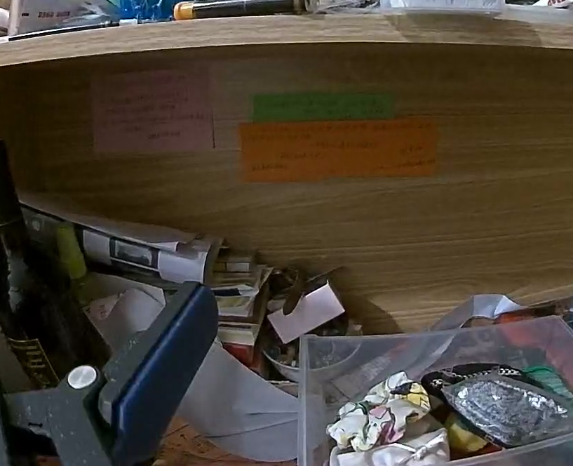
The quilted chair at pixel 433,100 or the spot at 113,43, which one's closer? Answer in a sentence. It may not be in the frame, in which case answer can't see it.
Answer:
can't see it
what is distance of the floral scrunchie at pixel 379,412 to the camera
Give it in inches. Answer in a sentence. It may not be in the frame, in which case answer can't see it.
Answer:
The estimated depth of the floral scrunchie at pixel 379,412 from the camera is 11.0 in.
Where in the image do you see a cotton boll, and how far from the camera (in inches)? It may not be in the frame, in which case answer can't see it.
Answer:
can't see it
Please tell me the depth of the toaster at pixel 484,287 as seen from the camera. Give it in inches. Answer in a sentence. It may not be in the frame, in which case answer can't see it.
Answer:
can't see it
